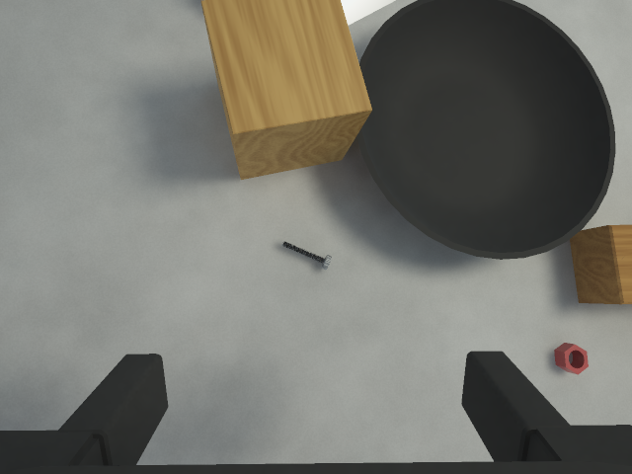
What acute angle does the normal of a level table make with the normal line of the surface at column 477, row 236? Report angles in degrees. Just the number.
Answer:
43
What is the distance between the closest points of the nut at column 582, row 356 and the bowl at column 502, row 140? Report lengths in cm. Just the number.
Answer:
6
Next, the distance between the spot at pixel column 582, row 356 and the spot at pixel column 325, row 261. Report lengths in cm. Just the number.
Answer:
14
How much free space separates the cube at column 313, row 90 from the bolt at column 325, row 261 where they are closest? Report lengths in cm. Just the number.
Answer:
3
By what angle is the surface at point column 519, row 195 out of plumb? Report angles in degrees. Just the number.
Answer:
70
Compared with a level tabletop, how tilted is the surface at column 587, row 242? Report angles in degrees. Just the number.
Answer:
90
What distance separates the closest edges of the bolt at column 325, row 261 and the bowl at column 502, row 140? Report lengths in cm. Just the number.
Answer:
4
